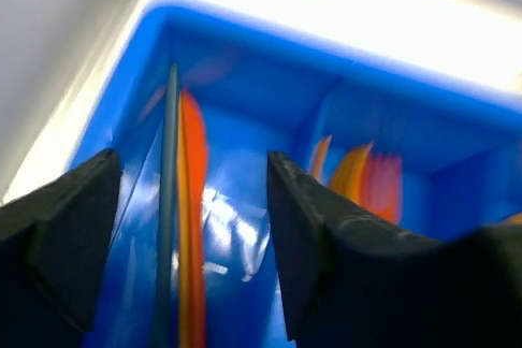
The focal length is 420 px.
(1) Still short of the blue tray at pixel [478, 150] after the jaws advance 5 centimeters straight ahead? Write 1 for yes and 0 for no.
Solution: 0
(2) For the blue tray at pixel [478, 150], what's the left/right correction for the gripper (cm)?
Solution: right 13.7 centimeters
